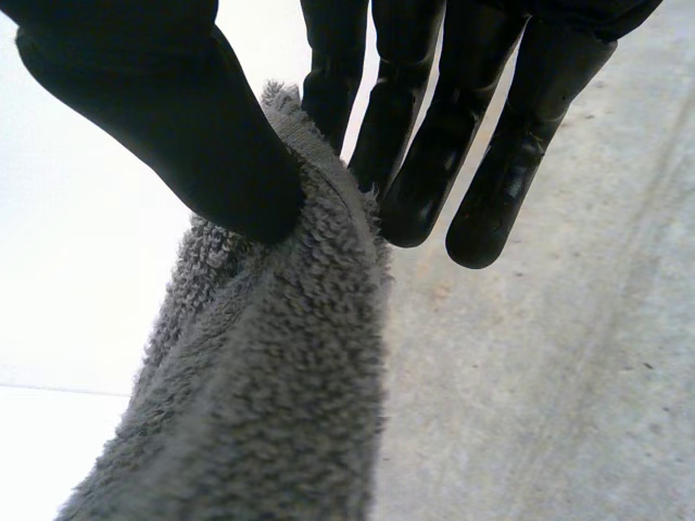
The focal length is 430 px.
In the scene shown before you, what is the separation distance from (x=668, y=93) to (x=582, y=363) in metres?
0.451

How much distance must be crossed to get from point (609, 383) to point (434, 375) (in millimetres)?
265

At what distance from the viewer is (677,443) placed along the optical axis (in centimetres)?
53.6

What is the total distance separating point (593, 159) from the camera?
2.333 ft

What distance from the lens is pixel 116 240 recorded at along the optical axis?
0.748m

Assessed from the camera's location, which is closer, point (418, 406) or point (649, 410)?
point (649, 410)

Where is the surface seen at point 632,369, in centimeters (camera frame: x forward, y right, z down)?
(58.7, 40.0, 15.6)

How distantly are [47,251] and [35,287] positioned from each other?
6.7 cm

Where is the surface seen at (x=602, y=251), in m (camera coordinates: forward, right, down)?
(0.658, 0.400, -0.009)

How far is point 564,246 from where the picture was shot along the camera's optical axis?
2.269 feet

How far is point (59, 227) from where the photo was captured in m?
0.739

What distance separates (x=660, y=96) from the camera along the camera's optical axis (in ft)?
2.230

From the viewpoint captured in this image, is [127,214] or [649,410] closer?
[649,410]

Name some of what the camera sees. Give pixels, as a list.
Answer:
- towel [282, 380]

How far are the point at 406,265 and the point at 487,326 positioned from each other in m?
0.205

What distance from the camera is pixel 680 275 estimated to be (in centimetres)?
59.0

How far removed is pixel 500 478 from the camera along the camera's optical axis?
0.637 m
